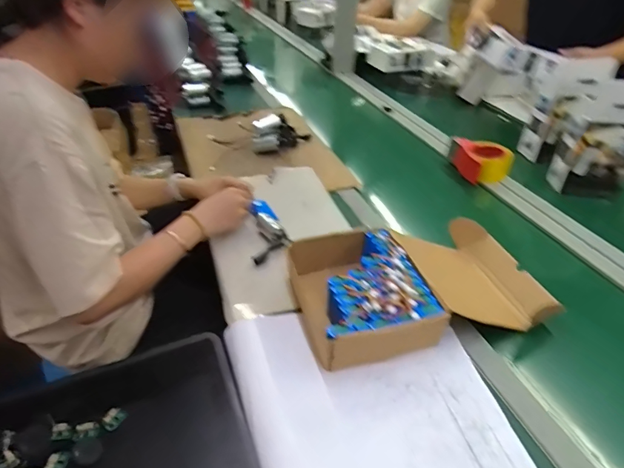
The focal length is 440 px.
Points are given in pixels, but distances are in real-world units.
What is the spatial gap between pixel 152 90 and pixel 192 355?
1216 mm

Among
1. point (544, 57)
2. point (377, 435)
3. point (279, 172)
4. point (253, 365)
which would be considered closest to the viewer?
point (377, 435)

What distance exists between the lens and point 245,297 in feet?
2.449

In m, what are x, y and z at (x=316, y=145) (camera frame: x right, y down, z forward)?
(0.012, -0.238, 1.174)

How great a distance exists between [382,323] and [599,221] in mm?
815

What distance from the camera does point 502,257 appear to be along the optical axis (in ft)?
2.543

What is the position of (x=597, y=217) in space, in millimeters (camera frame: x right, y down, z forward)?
(712, -42, 1085)

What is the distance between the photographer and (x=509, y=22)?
1503 mm

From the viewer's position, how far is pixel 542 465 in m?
0.494

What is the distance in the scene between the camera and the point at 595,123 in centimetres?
93.9

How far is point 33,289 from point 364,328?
57.9cm

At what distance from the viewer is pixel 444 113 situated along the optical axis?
1.629m

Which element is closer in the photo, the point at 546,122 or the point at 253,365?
the point at 253,365

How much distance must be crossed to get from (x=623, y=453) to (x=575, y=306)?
1.293 feet

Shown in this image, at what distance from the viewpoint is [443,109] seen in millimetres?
1625

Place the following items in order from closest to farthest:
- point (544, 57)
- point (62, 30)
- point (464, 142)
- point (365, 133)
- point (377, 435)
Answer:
point (377, 435), point (62, 30), point (464, 142), point (544, 57), point (365, 133)

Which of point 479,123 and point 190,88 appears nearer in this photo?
point 190,88

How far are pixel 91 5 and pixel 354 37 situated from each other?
1.282 meters

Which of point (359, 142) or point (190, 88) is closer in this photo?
point (190, 88)

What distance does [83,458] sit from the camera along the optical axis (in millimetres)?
609

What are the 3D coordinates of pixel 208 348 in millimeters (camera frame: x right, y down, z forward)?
(-162, 180, 685)

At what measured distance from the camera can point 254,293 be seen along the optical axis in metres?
0.755

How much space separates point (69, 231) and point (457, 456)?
59.4 centimetres
